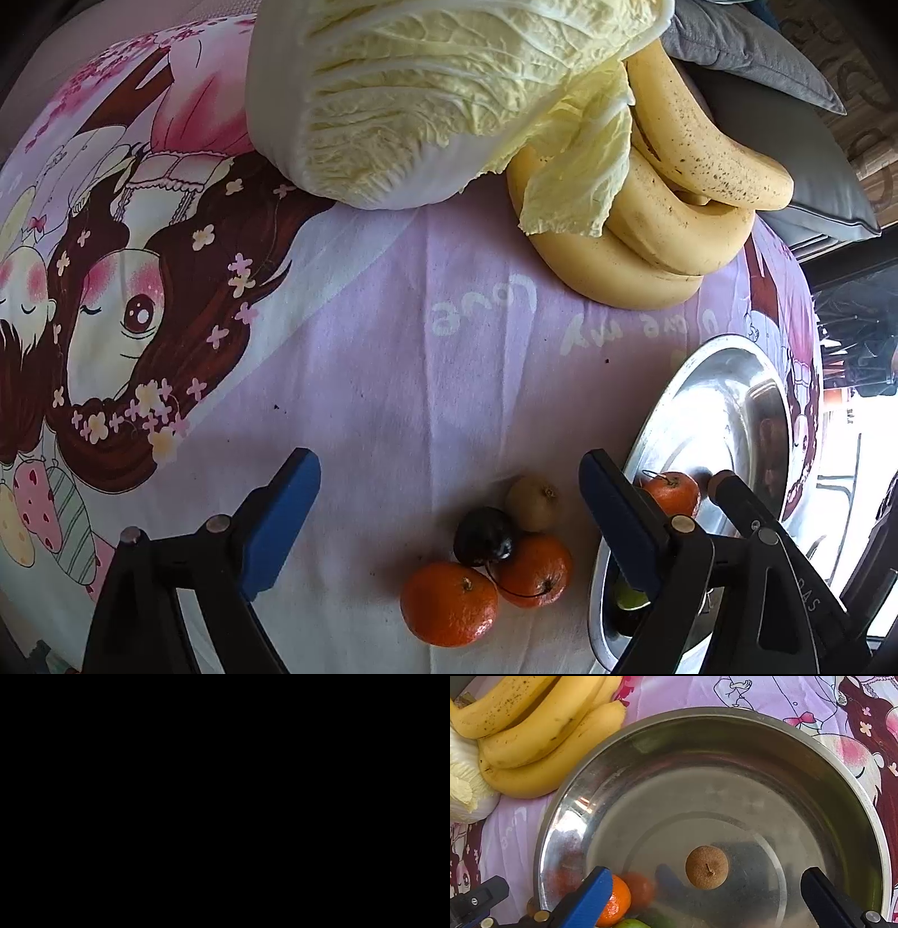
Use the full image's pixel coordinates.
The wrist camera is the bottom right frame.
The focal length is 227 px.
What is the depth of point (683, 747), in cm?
15.1
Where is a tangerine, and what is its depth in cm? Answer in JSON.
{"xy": [615, 904], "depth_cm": 11.8}
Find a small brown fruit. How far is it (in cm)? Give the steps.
Location: (706, 867)
Endpoints: (685, 867), (729, 867)
Size in the image = 729 - 685 = 44 px
Actual size ≈ 2.5 cm
Distance from the camera = focal length * actual size / size in the image = 227 * 2.5 / 44 = 12.9 cm
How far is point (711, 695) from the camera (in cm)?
17.9
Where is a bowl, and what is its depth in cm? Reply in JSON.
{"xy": [663, 733], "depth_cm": 14.2}
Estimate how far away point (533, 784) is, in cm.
16.4
